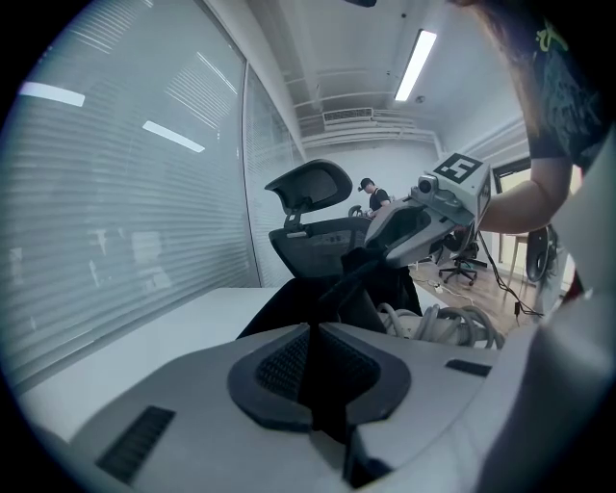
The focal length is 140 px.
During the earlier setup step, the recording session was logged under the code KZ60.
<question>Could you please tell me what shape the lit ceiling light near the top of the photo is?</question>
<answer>A long, thin rectangle</answer>
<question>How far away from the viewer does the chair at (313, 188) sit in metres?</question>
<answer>0.49 m.</answer>
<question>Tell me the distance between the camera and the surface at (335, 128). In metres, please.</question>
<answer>2.30 m.</answer>
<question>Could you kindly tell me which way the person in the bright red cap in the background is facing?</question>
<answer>The cap is black, not red; they face left.</answer>
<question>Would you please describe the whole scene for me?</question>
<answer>This is a fisheye view of a bright office-like room, with pale gripper jaws in the foreground and a dark mesh chair with a headrest behind them. A glass partition with blinds runs along the left, and someone's arm is near a device with a black-and-white marker on the right. Another person in dark clothing is in the background.</answer>
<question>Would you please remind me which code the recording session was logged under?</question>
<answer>The recording session was logged under the code KZ60.</answer>
